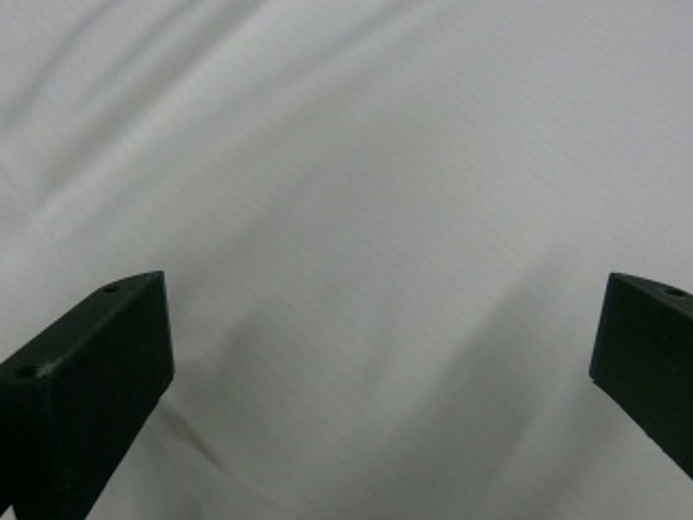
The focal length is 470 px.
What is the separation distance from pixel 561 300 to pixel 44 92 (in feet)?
0.594

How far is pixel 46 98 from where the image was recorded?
153 millimetres

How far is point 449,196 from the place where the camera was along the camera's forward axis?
0.506 feet

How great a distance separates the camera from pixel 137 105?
153 mm

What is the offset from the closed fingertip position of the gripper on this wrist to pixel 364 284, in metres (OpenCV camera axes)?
(-0.002, 0.000, 0.033)

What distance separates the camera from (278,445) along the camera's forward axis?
0.446 feet

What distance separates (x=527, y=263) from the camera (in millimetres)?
149

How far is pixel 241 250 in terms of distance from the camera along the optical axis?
0.148 m

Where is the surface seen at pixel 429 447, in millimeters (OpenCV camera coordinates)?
(24, 54, 137)

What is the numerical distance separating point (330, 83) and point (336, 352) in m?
0.090

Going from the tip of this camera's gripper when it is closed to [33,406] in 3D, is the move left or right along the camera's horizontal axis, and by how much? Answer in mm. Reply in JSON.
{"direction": "left", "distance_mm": 49}

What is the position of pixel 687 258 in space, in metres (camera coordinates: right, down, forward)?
(0.109, 0.000, 0.151)

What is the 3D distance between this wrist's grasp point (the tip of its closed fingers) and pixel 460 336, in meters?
0.043

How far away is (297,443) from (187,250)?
0.068 m

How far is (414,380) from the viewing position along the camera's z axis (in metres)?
0.141

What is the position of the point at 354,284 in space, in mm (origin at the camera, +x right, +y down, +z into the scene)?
(2, 8, 147)

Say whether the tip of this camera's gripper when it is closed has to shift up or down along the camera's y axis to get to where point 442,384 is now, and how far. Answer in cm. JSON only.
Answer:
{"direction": "down", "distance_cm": 3.0}

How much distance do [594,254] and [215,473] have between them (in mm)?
134

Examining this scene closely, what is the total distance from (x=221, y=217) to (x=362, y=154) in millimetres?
50

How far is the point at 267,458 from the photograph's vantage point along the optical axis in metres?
0.135

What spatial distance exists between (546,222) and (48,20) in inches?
7.07

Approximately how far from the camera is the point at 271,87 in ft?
0.520
